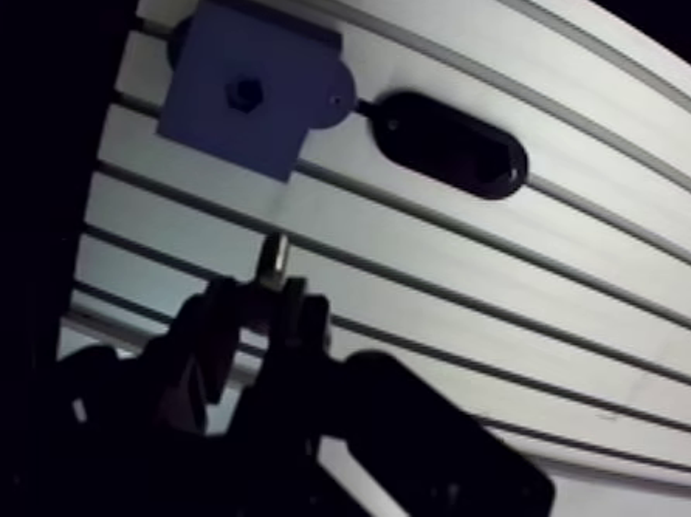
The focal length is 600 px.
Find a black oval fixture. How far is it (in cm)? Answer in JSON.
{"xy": [434, 140], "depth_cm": 35.5}
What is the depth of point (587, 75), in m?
0.352
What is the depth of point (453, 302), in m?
0.425
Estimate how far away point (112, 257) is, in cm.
40.0
